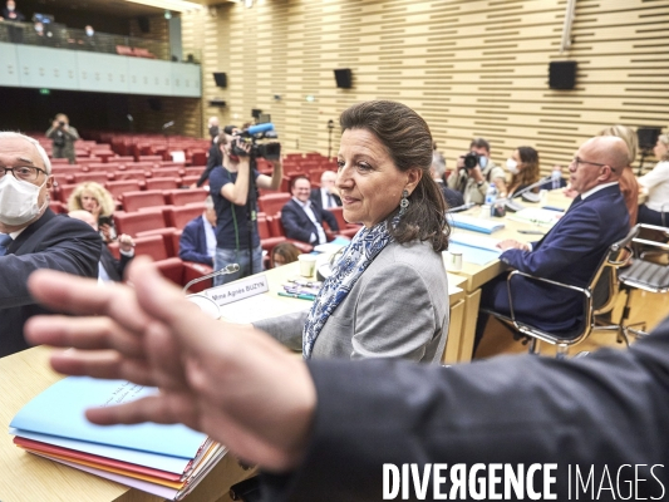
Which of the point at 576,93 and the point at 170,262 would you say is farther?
the point at 576,93

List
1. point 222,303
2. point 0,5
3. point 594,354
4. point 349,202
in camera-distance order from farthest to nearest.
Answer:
point 0,5
point 222,303
point 349,202
point 594,354

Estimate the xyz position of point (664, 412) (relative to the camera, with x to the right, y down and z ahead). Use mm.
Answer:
(279, 136, 385)

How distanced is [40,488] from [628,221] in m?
3.07

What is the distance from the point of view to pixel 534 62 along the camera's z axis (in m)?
9.18

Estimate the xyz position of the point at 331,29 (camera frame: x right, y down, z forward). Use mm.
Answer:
(-71, -6233, 12788)

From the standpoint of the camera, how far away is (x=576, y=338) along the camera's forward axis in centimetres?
263

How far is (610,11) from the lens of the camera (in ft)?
26.7

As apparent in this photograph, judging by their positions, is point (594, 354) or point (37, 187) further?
point (37, 187)

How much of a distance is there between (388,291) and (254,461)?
847mm

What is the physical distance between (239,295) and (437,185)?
0.96m

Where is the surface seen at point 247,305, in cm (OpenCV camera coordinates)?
(-36, 23, 188)

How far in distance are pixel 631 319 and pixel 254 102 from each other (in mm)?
13649

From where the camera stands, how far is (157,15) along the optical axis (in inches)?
750

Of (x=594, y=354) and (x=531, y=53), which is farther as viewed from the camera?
(x=531, y=53)

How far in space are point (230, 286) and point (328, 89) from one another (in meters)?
12.3

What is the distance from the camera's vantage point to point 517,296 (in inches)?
111

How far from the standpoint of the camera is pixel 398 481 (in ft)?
1.13

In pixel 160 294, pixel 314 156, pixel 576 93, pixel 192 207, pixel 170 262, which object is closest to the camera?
pixel 160 294

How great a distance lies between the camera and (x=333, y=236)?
17.2ft

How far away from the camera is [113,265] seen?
291 centimetres

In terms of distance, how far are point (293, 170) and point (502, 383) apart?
9.83 meters

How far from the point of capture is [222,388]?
319mm
